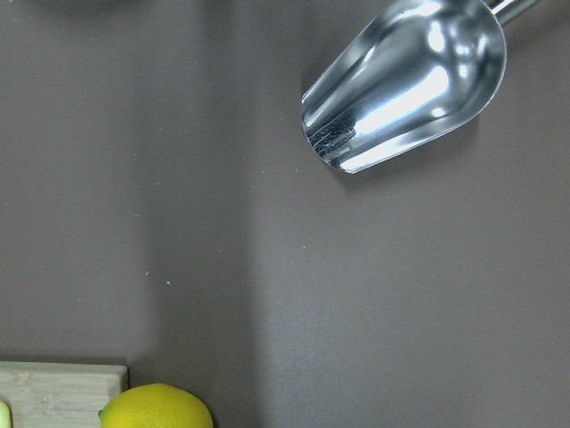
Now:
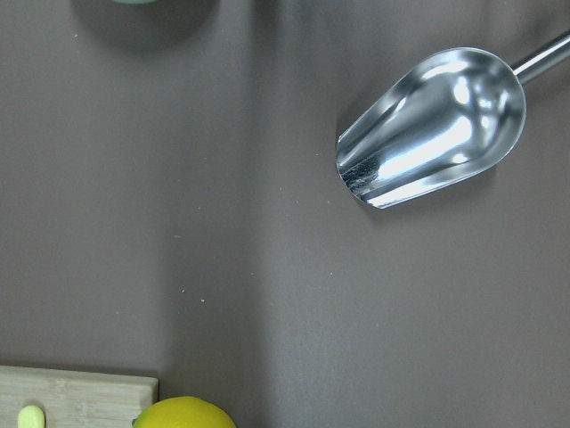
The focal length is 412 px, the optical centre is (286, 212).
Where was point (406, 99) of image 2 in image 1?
[376, 47]
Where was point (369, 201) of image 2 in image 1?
[340, 167]
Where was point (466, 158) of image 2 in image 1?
[444, 111]
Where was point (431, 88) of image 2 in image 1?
[403, 35]
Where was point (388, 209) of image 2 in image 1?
[361, 173]
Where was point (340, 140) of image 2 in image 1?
[305, 98]
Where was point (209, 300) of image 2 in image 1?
[176, 281]
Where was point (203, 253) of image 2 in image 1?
[166, 232]
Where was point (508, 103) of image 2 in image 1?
[487, 48]
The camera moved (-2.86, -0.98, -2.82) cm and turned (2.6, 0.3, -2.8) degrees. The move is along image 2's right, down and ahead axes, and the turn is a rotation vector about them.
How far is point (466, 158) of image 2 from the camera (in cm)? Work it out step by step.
Match in image 1: (444, 111)
Lens distortion: small
Corrected for the turn = (444, 111) rotated by (-2.6, -0.3, 2.8) degrees = (444, 138)
Shift in x = 444 - 466 = -22 px
Pixels from centre = 444 - 286 = 158 px
Depth = (focal length * move right - pixels from centre * move ahead) / shift = (412 * (-2.86) - 158 * (-2.82)) / (-22) = (-1178.32 - (-445.56)) / (-22) = -732.76 / (-22) = 33.3 cm
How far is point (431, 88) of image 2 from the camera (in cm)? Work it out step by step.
Match in image 1: (403, 35)
Lens distortion: small
Corrected for the turn = (403, 35) rotated by (-2.6, -0.3, 2.8) degrees = (406, 63)
Shift in x = 406 - 431 = -25 px
Pixels from centre = 406 - 286 = 120 px
Depth = (focal length * move right - pixels from centre * move ahead) / shift = (412 * (-2.86) - 120 * (-2.82)) / (-25) = (-1178.32 - (-338.4)) / (-25) = -839.92 / (-25) = 33.6 cm
